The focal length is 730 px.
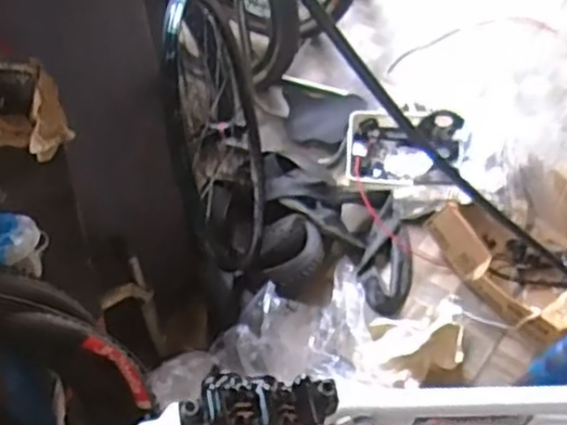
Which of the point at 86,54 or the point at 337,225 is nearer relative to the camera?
the point at 86,54

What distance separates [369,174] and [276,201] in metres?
0.273

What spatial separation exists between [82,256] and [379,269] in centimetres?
80.8

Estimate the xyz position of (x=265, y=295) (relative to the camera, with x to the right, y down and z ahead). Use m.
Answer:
(-0.035, 0.161, 1.430)

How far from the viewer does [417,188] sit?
1816 mm

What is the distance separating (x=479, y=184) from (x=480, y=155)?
0.252 ft

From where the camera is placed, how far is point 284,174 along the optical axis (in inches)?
69.75

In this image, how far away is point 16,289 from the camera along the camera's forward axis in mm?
851

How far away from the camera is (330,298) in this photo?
1.597m

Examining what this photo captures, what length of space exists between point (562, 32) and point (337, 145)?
83.3cm

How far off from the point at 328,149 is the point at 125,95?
0.867m

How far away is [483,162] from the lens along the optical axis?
1.697 m

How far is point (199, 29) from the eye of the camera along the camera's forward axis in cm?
151.7

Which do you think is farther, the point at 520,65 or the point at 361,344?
the point at 520,65

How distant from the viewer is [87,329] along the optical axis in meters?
0.927

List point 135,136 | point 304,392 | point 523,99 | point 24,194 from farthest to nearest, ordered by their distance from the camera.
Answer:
point 523,99
point 135,136
point 24,194
point 304,392

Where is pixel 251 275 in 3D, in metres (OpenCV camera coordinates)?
(-0.067, 0.131, 1.542)

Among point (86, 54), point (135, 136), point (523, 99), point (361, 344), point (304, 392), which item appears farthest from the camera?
point (523, 99)

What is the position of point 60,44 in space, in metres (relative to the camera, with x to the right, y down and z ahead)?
(-0.324, -0.246, 1.048)

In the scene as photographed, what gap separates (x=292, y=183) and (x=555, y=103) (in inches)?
32.37

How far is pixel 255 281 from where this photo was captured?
1505 mm

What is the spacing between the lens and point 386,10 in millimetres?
2361

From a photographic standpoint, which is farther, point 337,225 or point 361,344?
point 337,225
